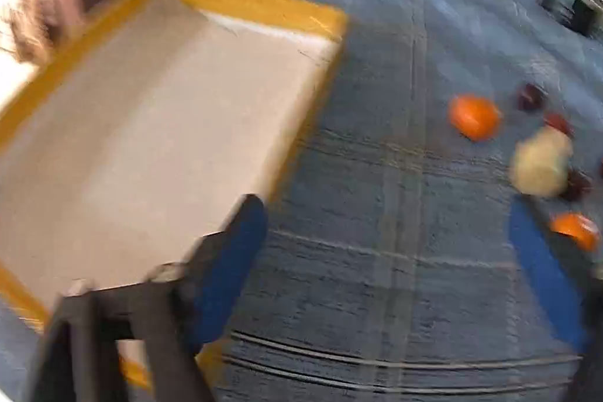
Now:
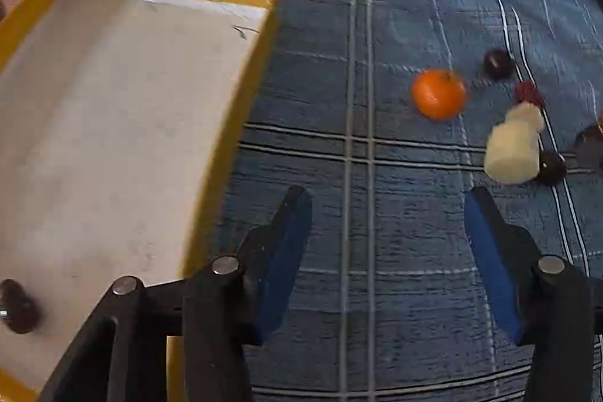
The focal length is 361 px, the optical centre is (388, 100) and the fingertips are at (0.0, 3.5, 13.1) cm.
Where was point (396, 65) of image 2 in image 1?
[442, 94]
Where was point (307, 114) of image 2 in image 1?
[362, 127]
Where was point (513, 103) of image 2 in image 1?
[544, 131]
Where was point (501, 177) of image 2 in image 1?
[529, 189]
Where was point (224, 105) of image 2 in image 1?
[290, 113]
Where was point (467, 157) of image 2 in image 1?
[501, 172]
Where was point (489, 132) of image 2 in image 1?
[521, 154]
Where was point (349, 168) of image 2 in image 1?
[397, 172]
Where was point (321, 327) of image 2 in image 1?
[360, 298]
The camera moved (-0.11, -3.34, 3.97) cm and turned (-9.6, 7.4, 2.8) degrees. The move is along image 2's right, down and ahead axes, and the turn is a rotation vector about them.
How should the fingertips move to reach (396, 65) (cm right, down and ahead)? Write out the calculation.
Match in image 1: (442, 94)
Lens distortion: small
Corrected for the turn = (442, 94) rotated by (9.6, -7.4, -2.8) degrees = (394, 32)
Parallax in y = 32 - 65 = -33 px
Pixels from centre = 32 - 100 = -68 px
Depth = (focal length * move down - pixels from centre * move ahead) / parallax = (361 * (-3.34) - (-68) * 3.97) / (-33) = (-1205.74 - (-269.96)) / (-33) = -935.78 / (-33) = 28.4 cm
Right of the camera = (x - centre x) * depth / focal length = (396 - 388) * 28.4 / 361 = 0.6 cm
Down from the camera = (y - centre y) * depth / focal length = (65 - 100) * 28.4 / 361 = -2.8 cm
From the fingertips = (right, down, depth) - fingertips = (0.6, -2.8, 28.4) - (0.0, 3.5, 13.1) = (0.6, -6.3, 15.3) cm
Between the fingers? no
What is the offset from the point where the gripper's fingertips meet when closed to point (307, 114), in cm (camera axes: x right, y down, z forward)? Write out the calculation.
Match in image 1: (362, 127)
Lens distortion: small
Corrected for the turn = (362, 127) rotated by (9.6, -7.4, -2.8) degrees = (314, 69)
Parallax in y = 69 - 114 = -45 px
Pixels from centre = 69 - 100 = -31 px
Depth = (focal length * move down - pixels from centre * move ahead) / parallax = (361 * (-3.34) - (-31) * 3.97) / (-45) = (-1205.74 - (-123.07)) / (-45) = -1082.67 / (-45) = 24.1 cm
Right of the camera ≈ -5.6 cm
Down from the camera ≈ 1.0 cm
From the fingertips = (right, down, depth) - fingertips = (-5.6, 1.0, 24.1) - (0.0, 3.5, 13.1) = (-5.6, -2.5, 11.0) cm
Between the fingers? no
